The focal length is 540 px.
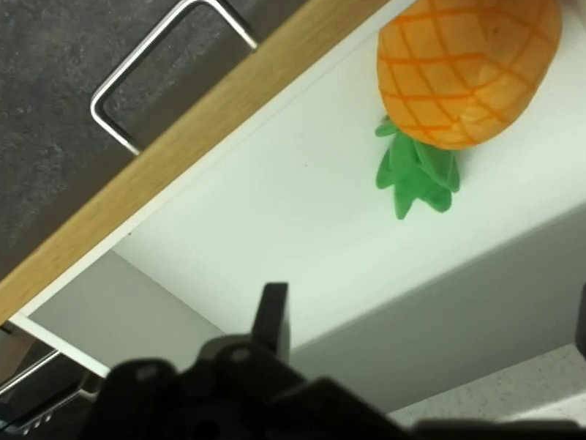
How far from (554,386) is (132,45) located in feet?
3.349

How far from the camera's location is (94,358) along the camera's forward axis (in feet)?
1.296

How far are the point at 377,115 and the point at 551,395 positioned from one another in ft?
0.611

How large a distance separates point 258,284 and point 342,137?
0.533ft

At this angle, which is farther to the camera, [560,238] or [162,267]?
[162,267]

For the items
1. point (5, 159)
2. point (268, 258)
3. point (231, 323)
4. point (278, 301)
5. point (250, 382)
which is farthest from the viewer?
point (5, 159)

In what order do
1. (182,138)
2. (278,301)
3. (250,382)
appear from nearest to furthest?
(250,382) → (278,301) → (182,138)

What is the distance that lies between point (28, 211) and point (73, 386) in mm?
735

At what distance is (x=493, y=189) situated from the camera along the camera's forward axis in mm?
351

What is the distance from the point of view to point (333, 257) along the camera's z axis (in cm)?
41.7

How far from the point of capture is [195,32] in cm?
103.8

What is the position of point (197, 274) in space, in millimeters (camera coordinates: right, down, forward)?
(-80, 46, 457)

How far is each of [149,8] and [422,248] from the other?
83.3 cm

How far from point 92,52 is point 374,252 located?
2.928ft

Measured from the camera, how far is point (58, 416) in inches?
29.35

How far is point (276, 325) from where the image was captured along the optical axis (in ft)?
0.427

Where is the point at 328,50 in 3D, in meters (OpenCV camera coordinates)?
(0.013, -0.064, 0.204)

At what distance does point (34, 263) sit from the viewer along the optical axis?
297 mm

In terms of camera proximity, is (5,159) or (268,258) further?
(5,159)

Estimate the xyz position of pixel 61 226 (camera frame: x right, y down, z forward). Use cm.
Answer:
(-11.6, 0.3, 27.8)

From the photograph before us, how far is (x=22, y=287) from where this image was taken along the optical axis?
31.0cm

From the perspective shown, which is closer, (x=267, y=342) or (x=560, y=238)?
(x=267, y=342)

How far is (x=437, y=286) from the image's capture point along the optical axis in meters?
0.411
